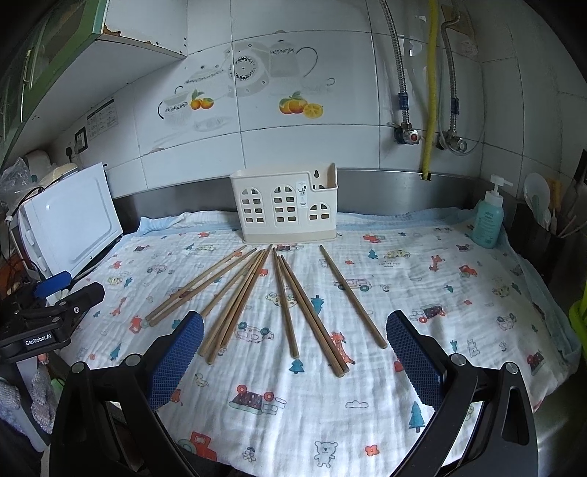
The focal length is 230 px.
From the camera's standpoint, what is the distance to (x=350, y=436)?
14.5 centimetres

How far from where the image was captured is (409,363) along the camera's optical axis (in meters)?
0.077

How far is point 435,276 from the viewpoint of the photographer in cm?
31.4

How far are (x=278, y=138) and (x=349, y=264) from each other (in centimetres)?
33.3

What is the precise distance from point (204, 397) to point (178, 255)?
0.321 m

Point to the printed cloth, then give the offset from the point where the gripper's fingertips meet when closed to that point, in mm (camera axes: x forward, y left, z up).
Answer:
(422, 279), offset (185, -204, -10)

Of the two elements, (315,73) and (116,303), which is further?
(315,73)

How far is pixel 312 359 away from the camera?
22.7 centimetres

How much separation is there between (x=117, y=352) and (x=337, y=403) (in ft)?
0.968

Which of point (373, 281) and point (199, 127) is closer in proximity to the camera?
point (373, 281)

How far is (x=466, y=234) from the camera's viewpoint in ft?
1.360

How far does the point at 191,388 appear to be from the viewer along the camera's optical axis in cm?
19.5

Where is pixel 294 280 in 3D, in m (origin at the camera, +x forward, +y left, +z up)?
(0.335, -0.002, -0.046)

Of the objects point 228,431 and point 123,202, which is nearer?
point 228,431

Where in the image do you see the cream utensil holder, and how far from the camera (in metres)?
(284, 205), 0.401 metres

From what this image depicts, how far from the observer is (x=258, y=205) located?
0.406m

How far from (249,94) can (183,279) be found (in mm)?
426

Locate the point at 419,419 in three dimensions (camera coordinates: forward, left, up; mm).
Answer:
(142, -119, -160)

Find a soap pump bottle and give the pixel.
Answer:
[488,217]

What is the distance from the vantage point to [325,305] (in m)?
0.295
